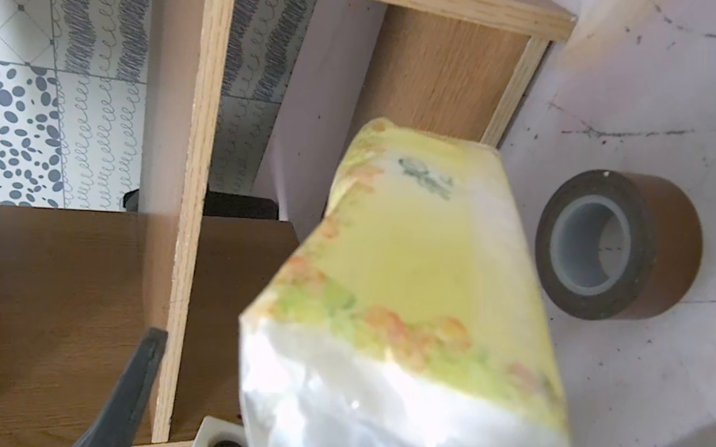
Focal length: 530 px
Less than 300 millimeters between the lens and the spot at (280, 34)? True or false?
False.

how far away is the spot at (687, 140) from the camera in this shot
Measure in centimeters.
22.2

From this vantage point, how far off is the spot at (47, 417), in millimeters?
345

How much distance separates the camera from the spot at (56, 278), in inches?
17.4

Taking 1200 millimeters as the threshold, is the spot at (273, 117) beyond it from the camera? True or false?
False.

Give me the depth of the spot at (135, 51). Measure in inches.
24.3

